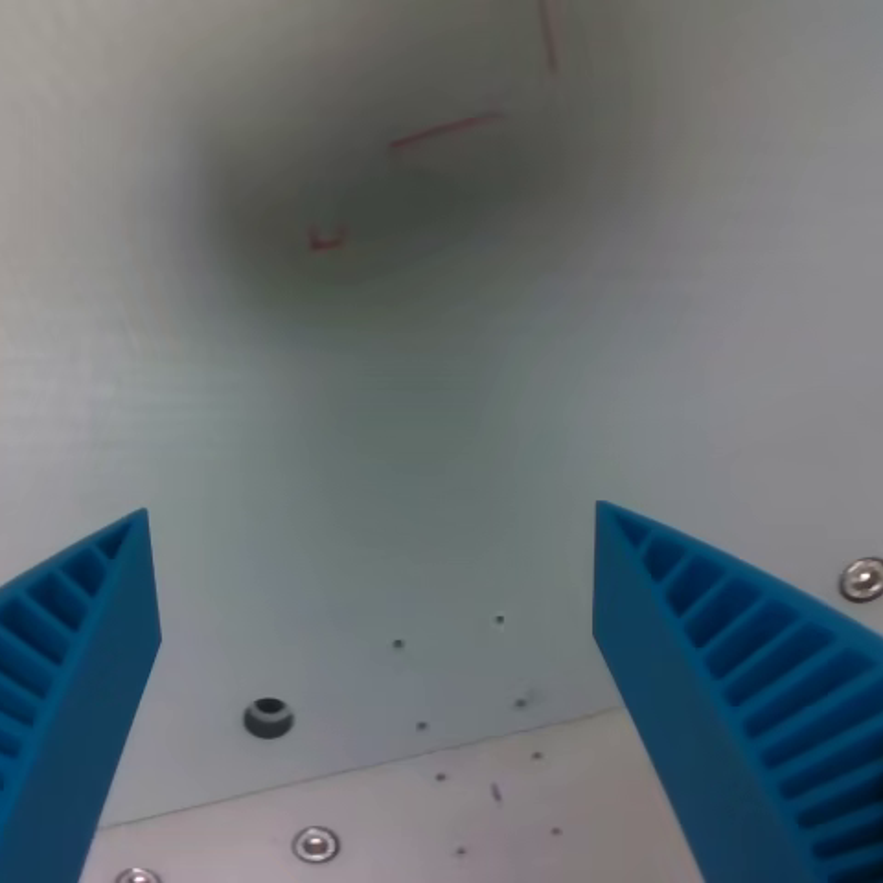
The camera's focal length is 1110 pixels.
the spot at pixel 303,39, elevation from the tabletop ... 0 mm
